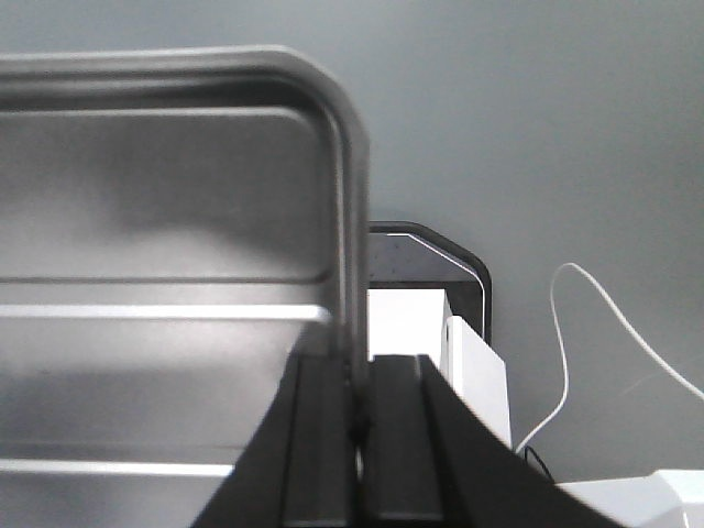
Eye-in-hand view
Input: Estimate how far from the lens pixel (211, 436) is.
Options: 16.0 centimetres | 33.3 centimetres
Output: 16.0 centimetres
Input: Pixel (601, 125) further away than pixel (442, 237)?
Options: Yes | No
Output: No
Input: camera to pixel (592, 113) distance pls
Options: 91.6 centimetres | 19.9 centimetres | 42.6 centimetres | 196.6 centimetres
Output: 91.6 centimetres
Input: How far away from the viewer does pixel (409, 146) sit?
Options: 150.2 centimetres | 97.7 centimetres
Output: 97.7 centimetres
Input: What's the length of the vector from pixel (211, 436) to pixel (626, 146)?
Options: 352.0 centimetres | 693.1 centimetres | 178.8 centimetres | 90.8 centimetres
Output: 90.8 centimetres
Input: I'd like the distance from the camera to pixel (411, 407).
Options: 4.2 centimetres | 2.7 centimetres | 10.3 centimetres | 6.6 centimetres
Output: 10.3 centimetres
